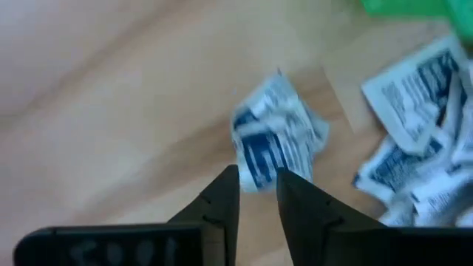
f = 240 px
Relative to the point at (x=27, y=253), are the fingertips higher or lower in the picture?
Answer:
higher
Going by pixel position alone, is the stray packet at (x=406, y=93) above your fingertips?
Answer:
yes
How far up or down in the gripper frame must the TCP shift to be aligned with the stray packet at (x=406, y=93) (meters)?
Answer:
up by 0.034 meters
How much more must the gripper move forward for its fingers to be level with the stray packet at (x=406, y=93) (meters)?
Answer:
0.022 meters
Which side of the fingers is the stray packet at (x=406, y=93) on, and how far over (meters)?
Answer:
right by 0.074 meters
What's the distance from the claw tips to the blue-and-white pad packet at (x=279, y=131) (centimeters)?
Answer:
2.2 centimeters
